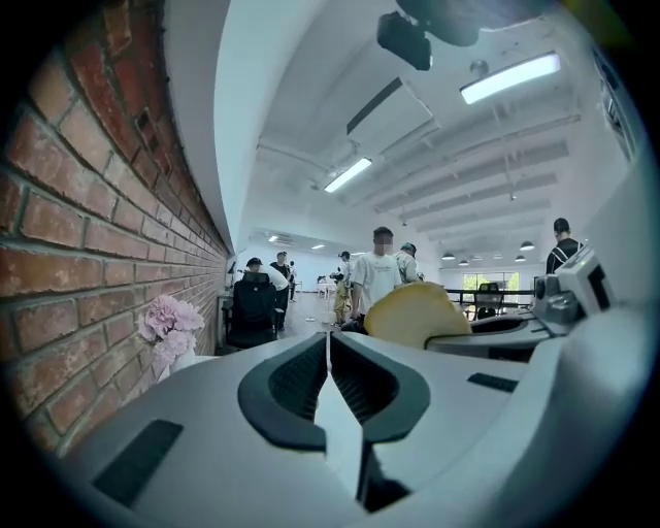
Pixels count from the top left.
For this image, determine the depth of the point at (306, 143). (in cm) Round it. about 201cm
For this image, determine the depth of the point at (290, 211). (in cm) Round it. about 323cm
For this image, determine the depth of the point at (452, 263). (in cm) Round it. about 497cm
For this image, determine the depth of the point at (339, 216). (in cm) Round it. about 393cm
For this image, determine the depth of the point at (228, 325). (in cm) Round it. about 130cm
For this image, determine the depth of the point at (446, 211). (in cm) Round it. about 397cm
